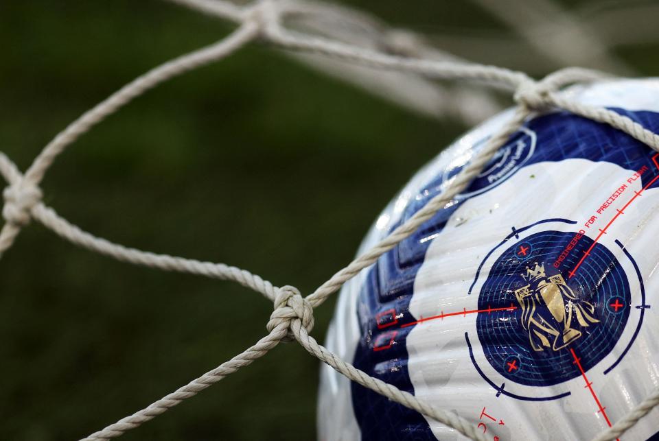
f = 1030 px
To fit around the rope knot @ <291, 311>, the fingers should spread 1.4 centimeters.
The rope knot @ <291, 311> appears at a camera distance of 32.6 centimeters.
